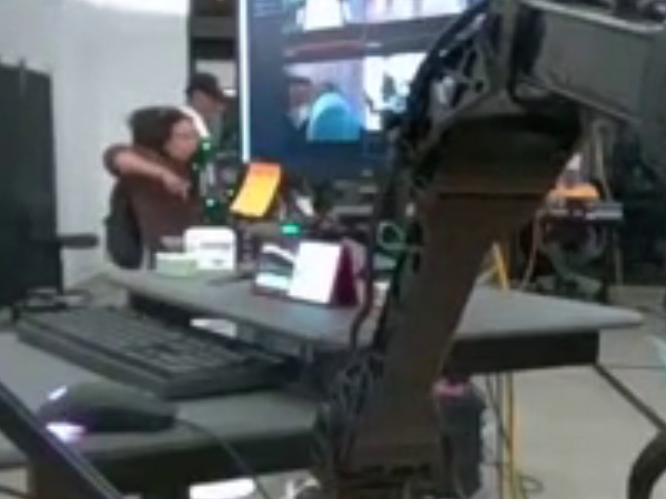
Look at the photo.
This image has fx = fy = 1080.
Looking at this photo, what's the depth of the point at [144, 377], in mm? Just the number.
1081

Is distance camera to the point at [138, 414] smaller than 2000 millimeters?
Yes

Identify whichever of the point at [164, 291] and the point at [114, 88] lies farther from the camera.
point at [114, 88]

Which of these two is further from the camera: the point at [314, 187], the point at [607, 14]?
point at [314, 187]

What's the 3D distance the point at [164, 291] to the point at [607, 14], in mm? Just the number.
1017

